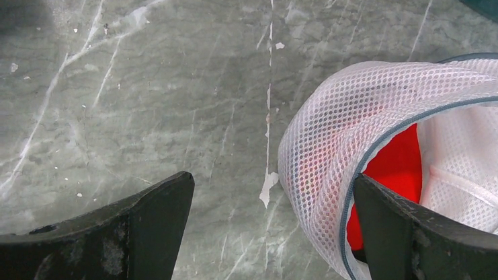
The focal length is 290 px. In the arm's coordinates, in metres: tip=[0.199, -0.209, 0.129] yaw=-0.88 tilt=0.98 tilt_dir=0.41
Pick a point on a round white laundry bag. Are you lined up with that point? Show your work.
Round white laundry bag: at (483, 101)
Going straight down, the gripper lands at: (227, 167)
Offset right in the picture ≈ 0.112 m
Offset up in the picture ≈ 0.043 m
Picture right, in the arm's axes = (cos(yaw), sin(yaw)) = (cos(-0.88), sin(-0.88)) = (0.637, -0.771)
Picture up, in the arm's axes = (-sin(yaw), cos(yaw)) = (0.771, 0.637)
Move = offset right * picture right + offset up * picture up = 0.112 * (0.637, -0.771) + 0.043 * (0.771, 0.637) = (0.104, -0.059) m
Target = tip + move = (0.199, -0.209) + (0.104, -0.059) = (0.303, -0.268) m
Length of the move = sqrt(0.104^2 + (-0.059)^2) = 0.120 m
Lined up (within 0.02 m)? 0.120 >= 0.02, so no
